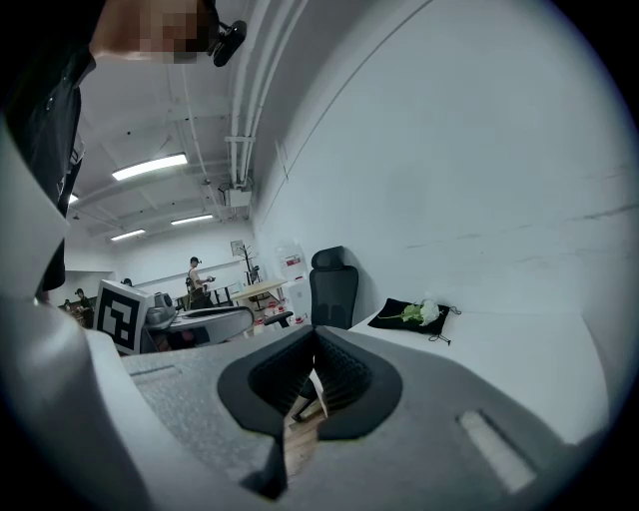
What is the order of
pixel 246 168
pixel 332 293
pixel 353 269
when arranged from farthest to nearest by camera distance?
1. pixel 246 168
2. pixel 332 293
3. pixel 353 269

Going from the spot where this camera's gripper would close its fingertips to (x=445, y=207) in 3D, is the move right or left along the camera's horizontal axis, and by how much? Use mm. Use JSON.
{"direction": "right", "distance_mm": 525}

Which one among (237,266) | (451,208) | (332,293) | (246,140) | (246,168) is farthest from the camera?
(237,266)

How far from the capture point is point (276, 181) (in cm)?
215.2

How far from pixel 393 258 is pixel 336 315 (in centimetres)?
58.8

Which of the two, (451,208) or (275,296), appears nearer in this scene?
(451,208)

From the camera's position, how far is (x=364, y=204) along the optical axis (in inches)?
33.76

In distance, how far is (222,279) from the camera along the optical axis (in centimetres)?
462.6

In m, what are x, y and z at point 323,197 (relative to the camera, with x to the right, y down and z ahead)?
(0.065, -0.466, 1.204)

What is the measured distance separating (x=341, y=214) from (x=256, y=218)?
3915 millimetres

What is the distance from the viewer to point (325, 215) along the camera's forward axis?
1.231 metres

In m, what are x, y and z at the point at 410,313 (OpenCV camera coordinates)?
(0.395, 0.252, 0.548)

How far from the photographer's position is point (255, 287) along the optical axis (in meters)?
2.612

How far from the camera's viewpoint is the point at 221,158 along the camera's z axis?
99.97 inches

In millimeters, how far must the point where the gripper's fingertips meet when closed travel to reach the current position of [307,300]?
1691

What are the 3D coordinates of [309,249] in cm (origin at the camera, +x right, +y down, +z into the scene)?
(-7.8, -5.0, 164.2)

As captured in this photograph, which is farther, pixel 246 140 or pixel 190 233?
pixel 190 233

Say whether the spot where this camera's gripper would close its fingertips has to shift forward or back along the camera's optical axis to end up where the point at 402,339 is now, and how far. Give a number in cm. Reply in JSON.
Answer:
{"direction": "forward", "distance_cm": 37.5}

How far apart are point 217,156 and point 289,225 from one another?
2362 millimetres

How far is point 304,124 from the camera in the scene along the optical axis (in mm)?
1206

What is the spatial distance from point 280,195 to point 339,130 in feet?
4.688

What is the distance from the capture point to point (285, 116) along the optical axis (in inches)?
59.67

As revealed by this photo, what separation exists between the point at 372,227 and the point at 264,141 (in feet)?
8.955

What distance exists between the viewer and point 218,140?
2.104 metres

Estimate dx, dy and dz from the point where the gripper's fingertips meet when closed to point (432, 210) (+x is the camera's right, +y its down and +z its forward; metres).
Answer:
(0.499, -0.237, 0.426)

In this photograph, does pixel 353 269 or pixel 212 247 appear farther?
pixel 212 247

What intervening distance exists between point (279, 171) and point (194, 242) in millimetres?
4450
